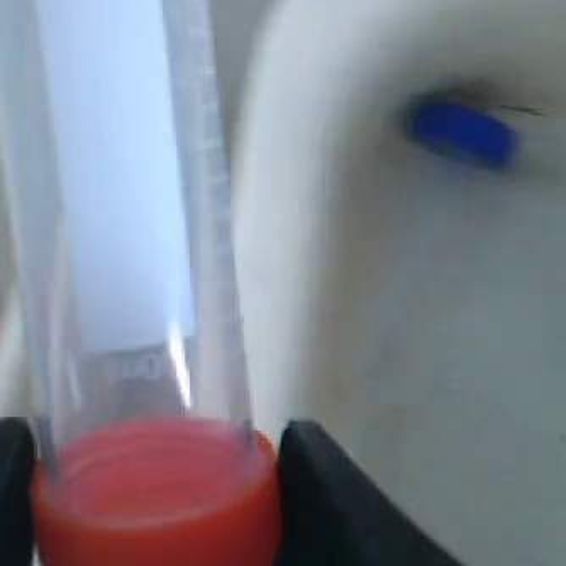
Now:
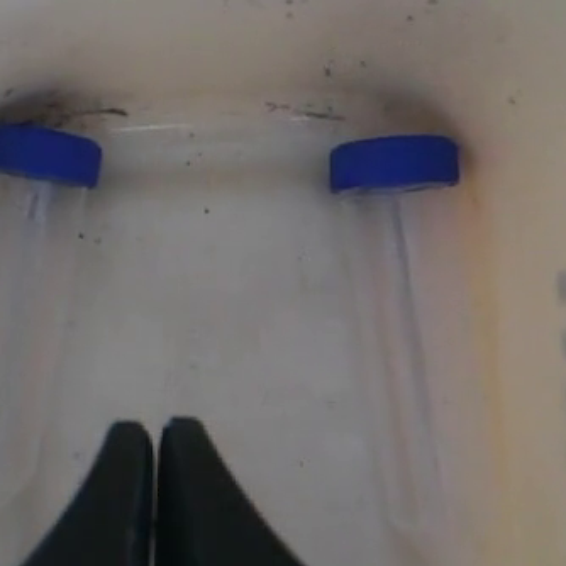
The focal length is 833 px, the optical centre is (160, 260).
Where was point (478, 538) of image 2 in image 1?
out of view
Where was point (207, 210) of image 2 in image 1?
out of view
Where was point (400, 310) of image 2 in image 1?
out of view
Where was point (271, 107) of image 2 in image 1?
out of view
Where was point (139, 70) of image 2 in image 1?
out of view
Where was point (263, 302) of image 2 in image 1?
out of view
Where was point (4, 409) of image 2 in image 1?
[378, 332]
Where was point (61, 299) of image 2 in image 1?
[446, 255]
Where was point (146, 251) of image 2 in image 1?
[531, 232]
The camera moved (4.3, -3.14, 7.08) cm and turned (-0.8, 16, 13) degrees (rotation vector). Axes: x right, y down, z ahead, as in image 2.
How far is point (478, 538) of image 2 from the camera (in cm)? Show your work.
In image 1: out of view, so can't triangulate
Depth ≈ 24.2 cm
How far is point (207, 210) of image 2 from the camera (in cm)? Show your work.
In image 1: out of view, so can't triangulate
Depth ≈ 25.1 cm
